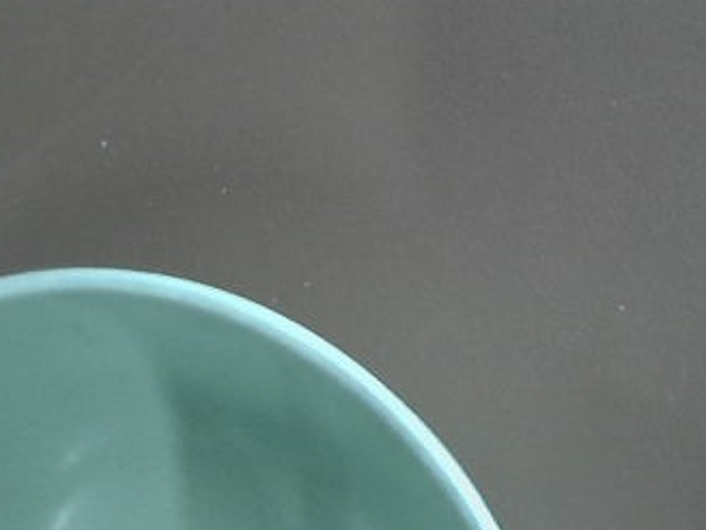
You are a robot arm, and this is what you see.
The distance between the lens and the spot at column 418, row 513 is 179 millimetres.
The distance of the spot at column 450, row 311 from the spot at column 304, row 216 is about 34 millimetres.
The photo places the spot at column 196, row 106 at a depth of 201 millimetres.
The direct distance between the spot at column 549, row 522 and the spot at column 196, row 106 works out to 104 millimetres.
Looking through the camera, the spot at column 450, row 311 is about 184 millimetres away.
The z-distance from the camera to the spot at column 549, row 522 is 176 millimetres.
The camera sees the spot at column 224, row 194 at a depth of 198 millimetres.
